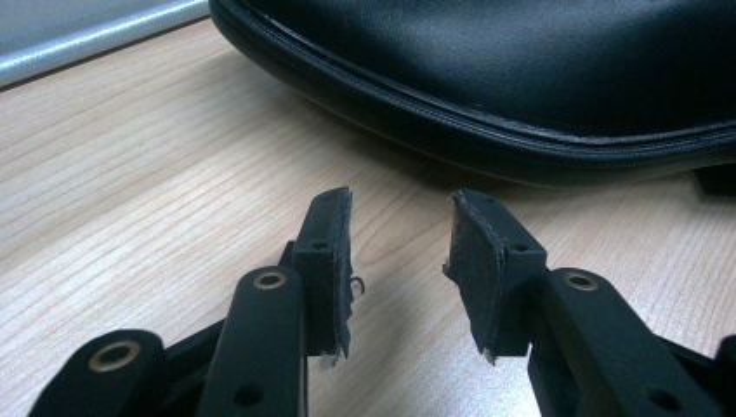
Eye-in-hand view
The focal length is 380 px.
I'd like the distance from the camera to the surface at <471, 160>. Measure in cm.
In this image, the depth of the surface at <471, 160> is roughly 12.5cm.
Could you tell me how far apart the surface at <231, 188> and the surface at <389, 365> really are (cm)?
In the real scene, the surface at <231, 188> and the surface at <389, 365> are separated by 8.6cm, point to point.
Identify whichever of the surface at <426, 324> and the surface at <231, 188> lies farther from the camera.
As for the surface at <426, 324> and the surface at <231, 188>, the farther away is the surface at <231, 188>.
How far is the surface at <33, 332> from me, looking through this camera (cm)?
In camera coordinates, the surface at <33, 332> has a depth of 11.1cm.
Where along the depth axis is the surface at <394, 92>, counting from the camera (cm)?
Measured from the camera, the surface at <394, 92> is 12.2cm away.
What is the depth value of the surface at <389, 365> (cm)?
The surface at <389, 365> lies at roughly 11.5cm from the camera.
